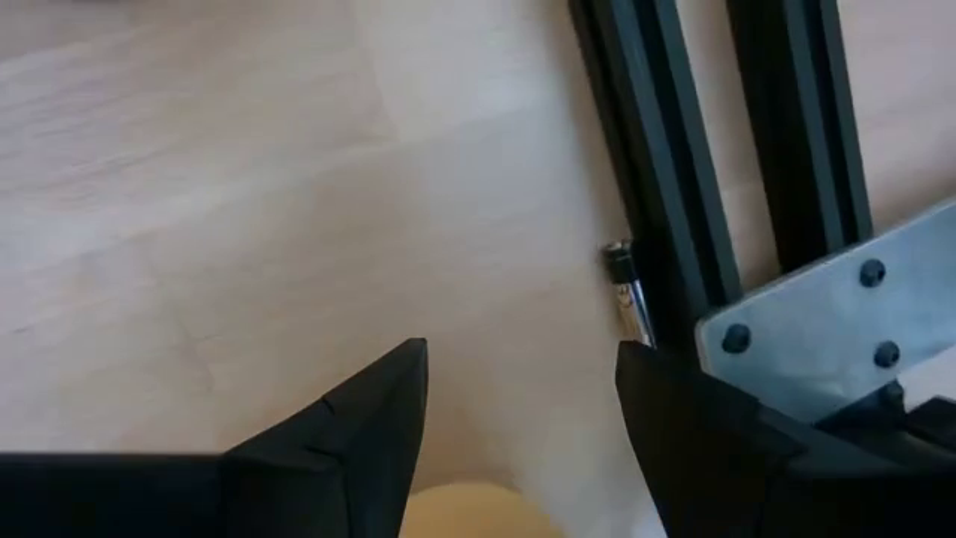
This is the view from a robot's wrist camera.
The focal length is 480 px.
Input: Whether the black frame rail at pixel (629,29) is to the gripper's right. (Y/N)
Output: Y
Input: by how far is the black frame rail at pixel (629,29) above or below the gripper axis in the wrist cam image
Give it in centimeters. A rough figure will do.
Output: 7 up
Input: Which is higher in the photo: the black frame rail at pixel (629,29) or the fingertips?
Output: the black frame rail at pixel (629,29)
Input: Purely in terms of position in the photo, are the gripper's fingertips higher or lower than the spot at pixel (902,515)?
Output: higher
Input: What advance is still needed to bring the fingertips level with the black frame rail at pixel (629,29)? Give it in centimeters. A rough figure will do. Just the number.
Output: 6
